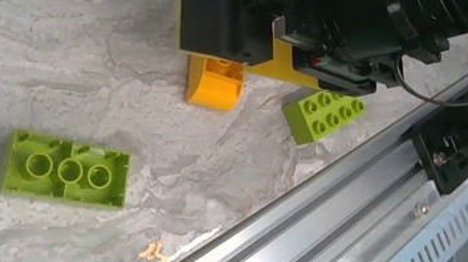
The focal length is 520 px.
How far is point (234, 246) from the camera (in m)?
0.34
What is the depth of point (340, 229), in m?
0.40
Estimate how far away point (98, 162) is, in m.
0.28
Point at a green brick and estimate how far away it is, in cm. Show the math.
Pixel: (48, 167)
Edges: (4, 159), (126, 178)
Size in the image = sqrt((126 - 4)^2 + (178 - 159)^2) = 123 px
Physical size: about 6.4 cm
Distance = focal length * physical size / size in the image = 520 * 6.4 / 123 = 27.1 cm
